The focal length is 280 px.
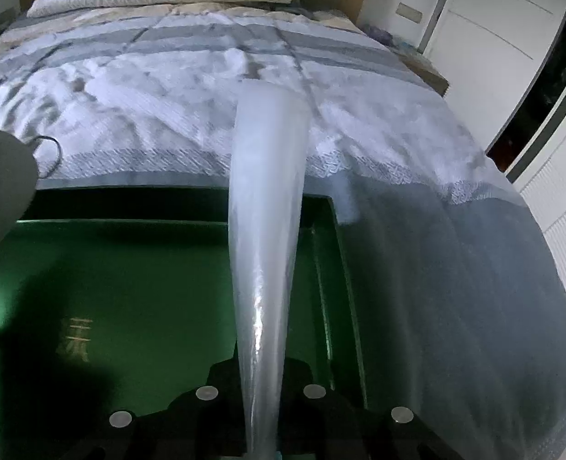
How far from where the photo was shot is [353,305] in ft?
0.475

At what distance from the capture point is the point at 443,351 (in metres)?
0.168

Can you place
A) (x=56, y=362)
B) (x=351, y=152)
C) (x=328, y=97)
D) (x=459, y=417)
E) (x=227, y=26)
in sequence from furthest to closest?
(x=227, y=26), (x=328, y=97), (x=351, y=152), (x=459, y=417), (x=56, y=362)

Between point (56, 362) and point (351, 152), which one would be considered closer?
point (56, 362)

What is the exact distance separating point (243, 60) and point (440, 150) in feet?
1.015

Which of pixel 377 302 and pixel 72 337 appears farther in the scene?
pixel 377 302

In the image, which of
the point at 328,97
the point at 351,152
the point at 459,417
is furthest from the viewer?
the point at 328,97

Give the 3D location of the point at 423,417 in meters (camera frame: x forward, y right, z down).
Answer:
(0.136, 0.092, 0.112)

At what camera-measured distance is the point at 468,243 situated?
24.4cm

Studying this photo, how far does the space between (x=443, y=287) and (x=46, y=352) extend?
280 mm

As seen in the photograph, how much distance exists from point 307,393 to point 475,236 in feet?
0.881

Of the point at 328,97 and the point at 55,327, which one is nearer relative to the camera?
the point at 55,327

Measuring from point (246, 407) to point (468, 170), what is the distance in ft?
1.289

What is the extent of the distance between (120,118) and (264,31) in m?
0.483

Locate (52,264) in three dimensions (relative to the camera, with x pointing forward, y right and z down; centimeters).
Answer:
(14.4, -15.0, 1.7)

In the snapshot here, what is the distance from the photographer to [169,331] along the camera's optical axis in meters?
0.141

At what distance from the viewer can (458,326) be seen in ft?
0.602

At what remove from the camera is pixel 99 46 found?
1.356 feet

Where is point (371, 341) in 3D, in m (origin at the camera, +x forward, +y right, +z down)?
(0.154, 0.053, 0.063)

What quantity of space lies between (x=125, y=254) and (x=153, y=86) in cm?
24.0

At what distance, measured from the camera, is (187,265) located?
0.549 feet

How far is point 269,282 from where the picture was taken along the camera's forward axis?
110 mm

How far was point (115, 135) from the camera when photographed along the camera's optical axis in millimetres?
224
